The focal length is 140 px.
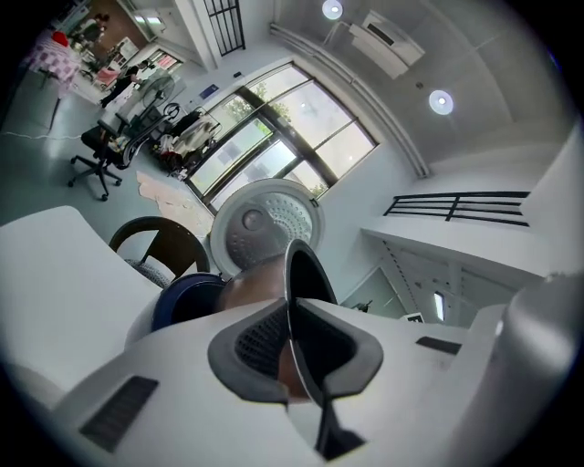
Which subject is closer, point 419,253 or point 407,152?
point 419,253

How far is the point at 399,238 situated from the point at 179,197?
176.34 inches

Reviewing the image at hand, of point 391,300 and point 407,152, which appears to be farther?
point 391,300

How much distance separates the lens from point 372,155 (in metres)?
3.25

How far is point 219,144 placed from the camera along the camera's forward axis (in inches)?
119.23

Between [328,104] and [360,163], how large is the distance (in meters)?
2.16

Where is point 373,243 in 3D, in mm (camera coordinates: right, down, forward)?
(2243, 355, 3466)

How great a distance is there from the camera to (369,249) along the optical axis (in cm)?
346.6

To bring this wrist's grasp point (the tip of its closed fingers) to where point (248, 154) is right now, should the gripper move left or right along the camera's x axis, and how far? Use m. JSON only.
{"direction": "left", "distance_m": 1.101}

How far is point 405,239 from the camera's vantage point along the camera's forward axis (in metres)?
2.17

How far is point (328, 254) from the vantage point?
3.38 metres

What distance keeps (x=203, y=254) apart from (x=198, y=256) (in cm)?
3.8

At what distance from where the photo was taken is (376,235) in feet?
9.82

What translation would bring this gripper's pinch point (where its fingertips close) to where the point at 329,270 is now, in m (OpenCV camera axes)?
(0.972, 0.963, 3.311)

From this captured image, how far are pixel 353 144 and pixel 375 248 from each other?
305.2 cm

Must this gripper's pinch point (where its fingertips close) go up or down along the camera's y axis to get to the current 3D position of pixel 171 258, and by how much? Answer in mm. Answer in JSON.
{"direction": "down", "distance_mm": 117}

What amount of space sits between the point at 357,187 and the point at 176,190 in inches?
167.70

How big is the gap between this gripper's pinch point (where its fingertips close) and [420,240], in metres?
2.80

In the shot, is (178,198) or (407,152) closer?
(178,198)

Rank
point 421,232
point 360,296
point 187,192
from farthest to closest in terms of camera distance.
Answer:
point 360,296
point 187,192
point 421,232

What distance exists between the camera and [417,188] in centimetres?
305.4

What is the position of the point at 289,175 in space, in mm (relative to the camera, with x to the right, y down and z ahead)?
(-53, -1423, 3393)

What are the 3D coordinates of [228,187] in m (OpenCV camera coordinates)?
(-1.607, -1.114, 3.259)

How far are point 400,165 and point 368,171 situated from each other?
1.29 meters

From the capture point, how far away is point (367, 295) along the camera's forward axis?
11.612 feet

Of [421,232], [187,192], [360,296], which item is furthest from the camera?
[360,296]

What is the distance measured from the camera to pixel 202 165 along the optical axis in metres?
3.06
